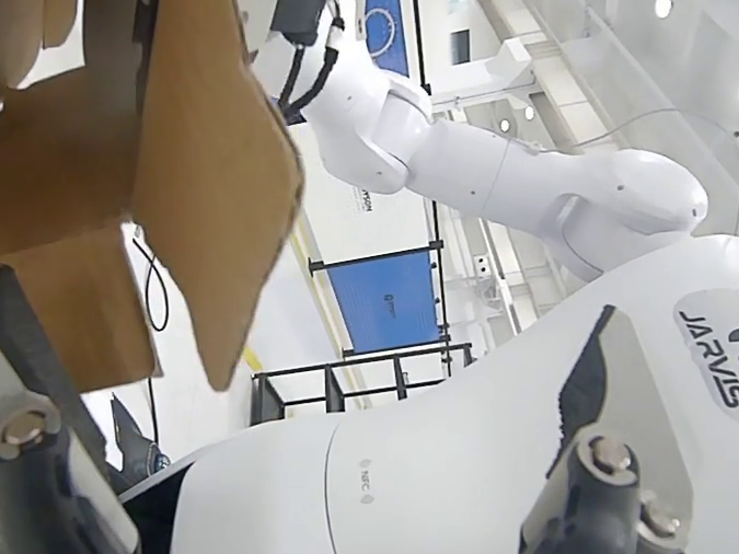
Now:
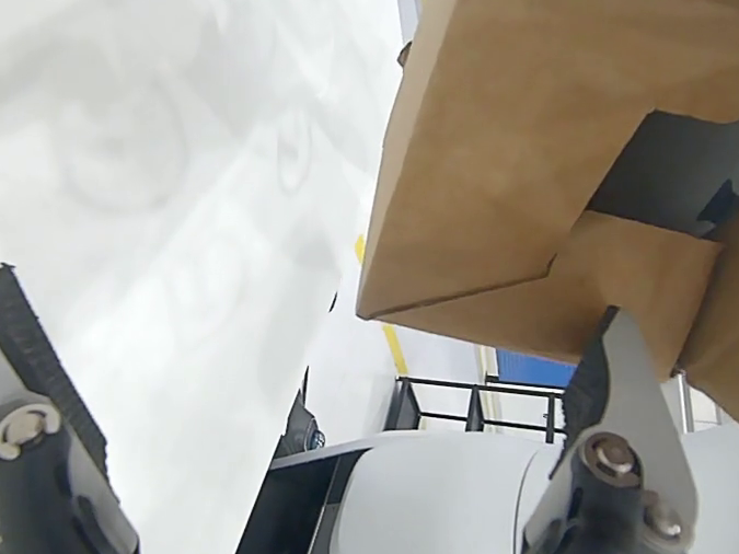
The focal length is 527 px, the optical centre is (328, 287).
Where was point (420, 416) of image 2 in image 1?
[284, 406]
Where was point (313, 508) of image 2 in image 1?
[163, 533]
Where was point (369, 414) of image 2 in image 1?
[231, 416]
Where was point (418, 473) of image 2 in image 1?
[239, 473]
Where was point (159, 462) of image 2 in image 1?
out of view
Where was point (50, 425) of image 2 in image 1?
on the gripper
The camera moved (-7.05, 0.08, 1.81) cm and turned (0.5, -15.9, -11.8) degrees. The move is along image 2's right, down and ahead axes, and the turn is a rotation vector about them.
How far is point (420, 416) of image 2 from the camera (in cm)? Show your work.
Same point in image 1: (284, 406)
Lens distortion: small
Corrected for the turn = (284, 406) rotated by (-0.5, 15.9, 11.8) degrees = (406, 415)
Disparity in x = 406 - 420 = -14 px
Pixels from centre = 406 - 328 = 78 px
Depth = (focal length * move right - pixels from centre * move ahead) / disparity = (527 * (-7.05) - 78 * 1.81) / (-14) = (-3715.35 - 141.18) / (-14) = -3856.53 / (-14) = 275.5 cm
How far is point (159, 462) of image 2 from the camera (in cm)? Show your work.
Same point in image 1: out of view, so can't triangulate
Estimated depth: about 26.9 cm
